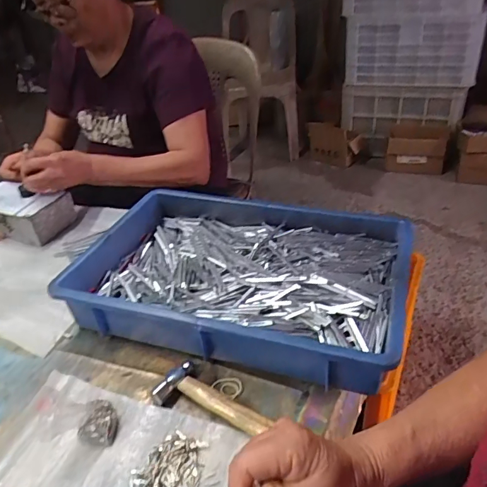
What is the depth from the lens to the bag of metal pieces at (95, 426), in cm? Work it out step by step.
Edge pixels: (98, 399), (98, 446)
True span parallel to the image plane ≈ 5.1 cm
Apparent span = 446 - 399 = 47 px
Focal length ≈ 440 px
Distance = focal length × true span / apparent span = 440 × 5.1 / 47 = 47.7 cm
